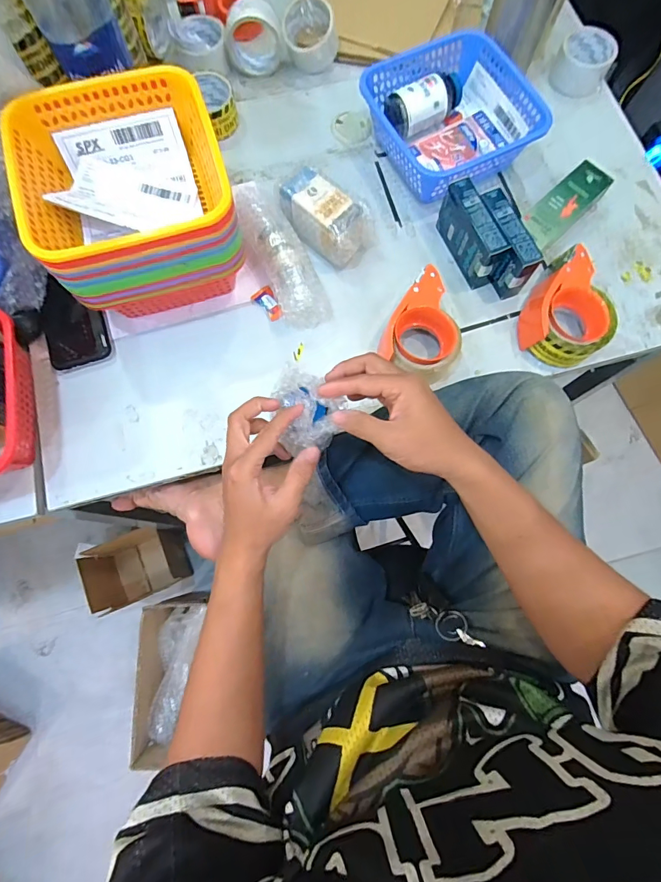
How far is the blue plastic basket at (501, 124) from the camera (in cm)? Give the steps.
Edge pixels: (377, 144), (525, 75)
Physical size: about 25.3 cm
Apparent size = sqrt((525 - 377)^2 + (144 - 75)^2) = 163 px
Focal length: about 420 px
Depth = focal length * physical size / apparent size = 420 * 25.3 / 163 = 65.2 cm
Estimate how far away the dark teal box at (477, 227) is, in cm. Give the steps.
Edge pixels: (446, 193), (493, 272)
Physical size: about 13.1 cm
Apparent size = sqrt((493 - 446)^2 + (272 - 193)^2) = 92 px
Depth = focal length * physical size / apparent size = 420 * 13.1 / 92 = 59.8 cm
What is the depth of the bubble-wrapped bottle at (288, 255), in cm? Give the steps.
Edge pixels: (234, 185), (318, 326)
Physical size: about 23.6 cm
Apparent size = sqrt((318 - 234)^2 + (326 - 185)^2) = 164 px
Depth = focal length * physical size / apparent size = 420 * 23.6 / 164 = 60.4 cm
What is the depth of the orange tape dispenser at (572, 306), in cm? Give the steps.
Edge pixels: (519, 350), (603, 291)
Physical size: about 14.0 cm
Apparent size = sqrt((603 - 519)^2 + (350 - 291)^2) = 103 px
Depth = focal length * physical size / apparent size = 420 * 14.0 / 103 = 57.1 cm
